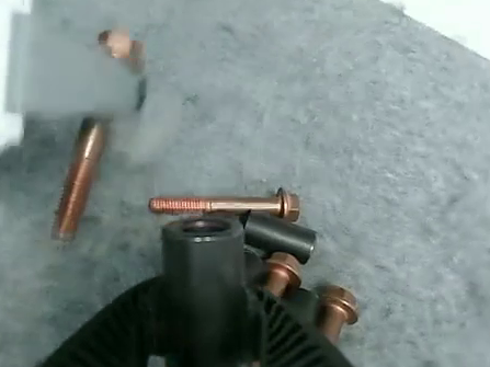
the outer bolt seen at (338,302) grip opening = 1.6 centimeters
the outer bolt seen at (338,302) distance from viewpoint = 21.0 centimeters
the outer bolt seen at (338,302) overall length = 2.4 centimeters
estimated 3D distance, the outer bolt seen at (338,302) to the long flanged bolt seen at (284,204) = 5.4 centimeters
